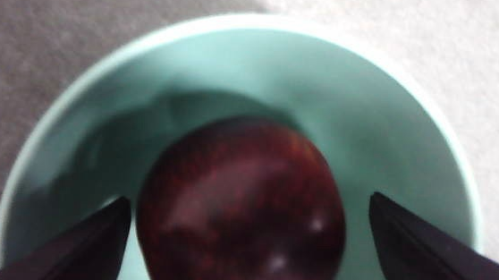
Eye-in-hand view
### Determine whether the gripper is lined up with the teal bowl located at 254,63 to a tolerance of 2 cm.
No.

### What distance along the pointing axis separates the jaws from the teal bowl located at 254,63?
17 mm in the pointing direction.

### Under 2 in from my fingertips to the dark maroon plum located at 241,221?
Yes.

